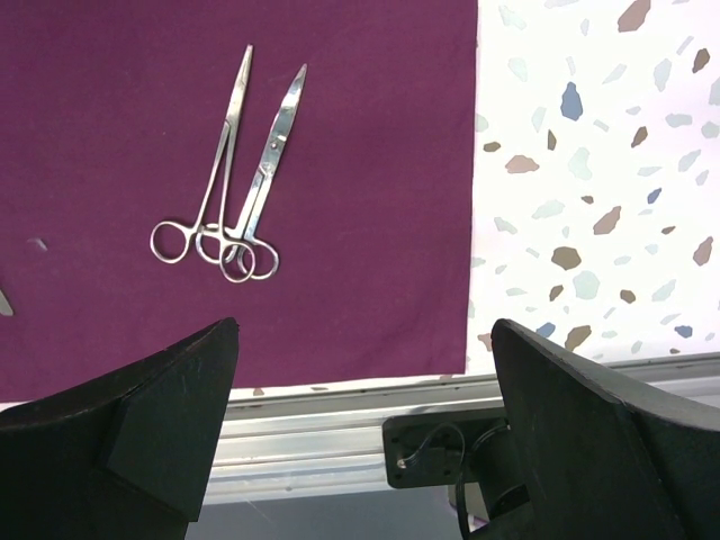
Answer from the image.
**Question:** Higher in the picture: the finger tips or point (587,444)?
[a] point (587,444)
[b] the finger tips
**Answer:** b

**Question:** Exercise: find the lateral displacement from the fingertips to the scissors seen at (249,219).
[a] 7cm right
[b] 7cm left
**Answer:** b

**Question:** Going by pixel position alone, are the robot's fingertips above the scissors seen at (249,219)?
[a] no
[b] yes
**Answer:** a

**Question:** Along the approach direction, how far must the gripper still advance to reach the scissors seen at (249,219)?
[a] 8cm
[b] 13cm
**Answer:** b

